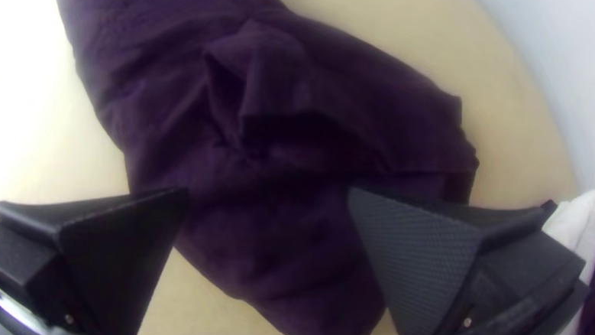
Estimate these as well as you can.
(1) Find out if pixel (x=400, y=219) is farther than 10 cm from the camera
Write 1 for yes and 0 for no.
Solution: 0
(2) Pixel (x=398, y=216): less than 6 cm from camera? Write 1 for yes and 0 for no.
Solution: 0
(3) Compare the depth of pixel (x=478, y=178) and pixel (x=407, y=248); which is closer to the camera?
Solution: Of pixel (x=478, y=178) and pixel (x=407, y=248), the lower depth value goes to pixel (x=407, y=248).
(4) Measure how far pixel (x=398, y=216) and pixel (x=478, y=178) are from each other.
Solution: The Euclidean distance from pixel (x=398, y=216) to pixel (x=478, y=178) measures 19.9 cm.
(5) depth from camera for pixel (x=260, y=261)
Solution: The depth of pixel (x=260, y=261) is 13.9 cm.
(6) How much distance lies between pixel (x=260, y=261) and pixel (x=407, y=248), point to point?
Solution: Pixel (x=260, y=261) and pixel (x=407, y=248) are 9.0 cm apart.
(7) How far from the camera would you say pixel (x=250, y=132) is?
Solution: Relative to the camera, pixel (x=250, y=132) sits at a depth of 14.1 cm.
